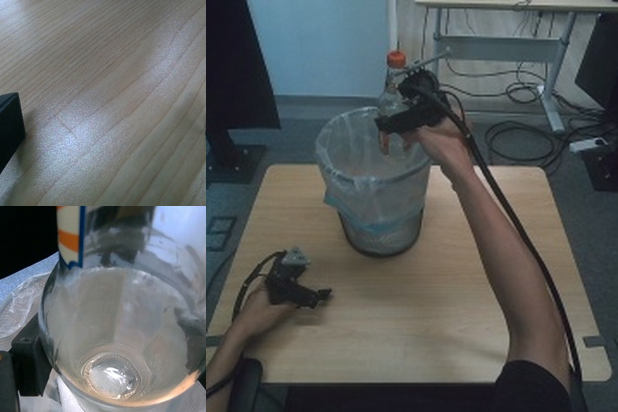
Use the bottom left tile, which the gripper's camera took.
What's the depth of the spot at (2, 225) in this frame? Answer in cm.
About 94.7cm
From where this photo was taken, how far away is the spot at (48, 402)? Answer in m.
About 0.375m
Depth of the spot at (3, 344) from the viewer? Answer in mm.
About 196mm
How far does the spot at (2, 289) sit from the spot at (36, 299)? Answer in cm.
About 132.4cm
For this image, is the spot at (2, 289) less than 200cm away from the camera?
Yes
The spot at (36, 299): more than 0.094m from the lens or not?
Yes
